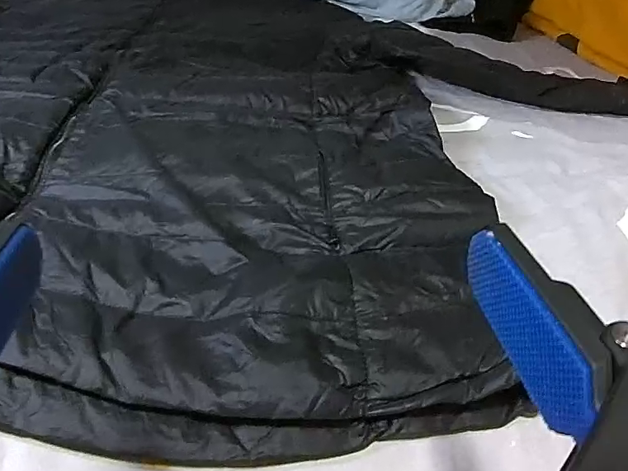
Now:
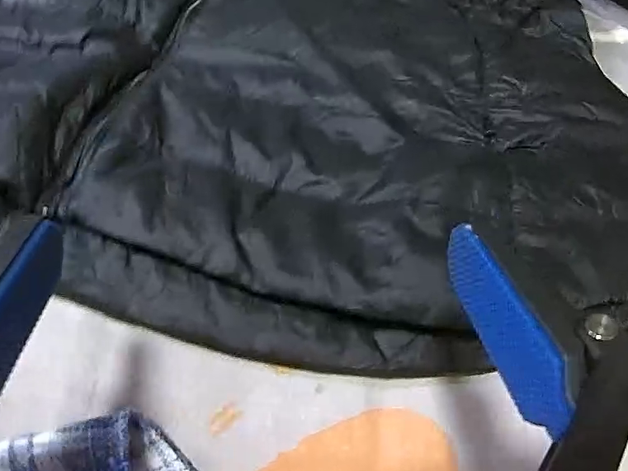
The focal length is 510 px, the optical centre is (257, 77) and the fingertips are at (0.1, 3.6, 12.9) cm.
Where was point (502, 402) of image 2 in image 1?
out of view
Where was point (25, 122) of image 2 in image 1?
out of view
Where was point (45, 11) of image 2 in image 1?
out of view
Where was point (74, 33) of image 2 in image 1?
out of view
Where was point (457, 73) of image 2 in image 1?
[302, 188]
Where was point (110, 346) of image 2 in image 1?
[3, 456]
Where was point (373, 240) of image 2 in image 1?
[221, 350]
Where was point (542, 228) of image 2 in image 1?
[386, 322]
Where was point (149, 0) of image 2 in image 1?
[15, 142]
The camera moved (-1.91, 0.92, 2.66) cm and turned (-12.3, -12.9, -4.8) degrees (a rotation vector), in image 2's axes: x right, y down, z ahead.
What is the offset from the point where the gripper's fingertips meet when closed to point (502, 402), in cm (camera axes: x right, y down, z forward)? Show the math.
Match in image 1: out of view, so can't triangulate
Estimated depth ≈ 13.2 cm
Right of the camera ≈ 8.3 cm
Down from the camera ≈ 11.1 cm
Offset = (right, down, depth) − fingertips = (8.3, 11.1, 13.2) − (0.1, 3.6, 12.9) = (8.2, 7.5, 0.3) cm
Between the fingers? no
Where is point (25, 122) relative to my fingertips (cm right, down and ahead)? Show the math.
Match in image 1: out of view, so can't triangulate
Estimated depth ≈ 18.9 cm
Right of the camera ≈ -9.3 cm
Down from the camera ≈ 1.8 cm
Offset = (right, down, depth) − fingertips = (-9.3, 1.8, 18.9) − (0.1, 3.6, 12.9) = (-9.4, -1.8, 6.0) cm
Between the fingers? no
